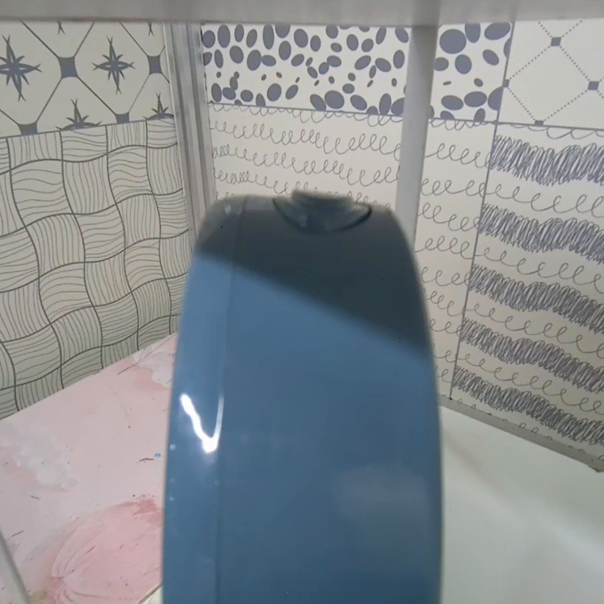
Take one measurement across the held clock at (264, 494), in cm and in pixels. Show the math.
Real span ≈ 3.7 cm
Edges: (165, 492), (441, 498)
Apparent span = √((441 − 165)² + (498 − 492)²) = 276 px
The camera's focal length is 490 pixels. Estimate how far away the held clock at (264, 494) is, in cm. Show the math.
Depth = focal length × real span ÷ apparent span = 490 × 3.7 ÷ 276 = 6.6 cm
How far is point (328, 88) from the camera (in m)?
0.526
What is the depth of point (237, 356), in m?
0.070
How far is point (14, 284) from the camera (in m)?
0.551
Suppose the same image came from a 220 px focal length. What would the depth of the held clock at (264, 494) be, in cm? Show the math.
Depth = focal length × real span ÷ apparent span = 220 × 3.7 ÷ 276 = 2.9 cm
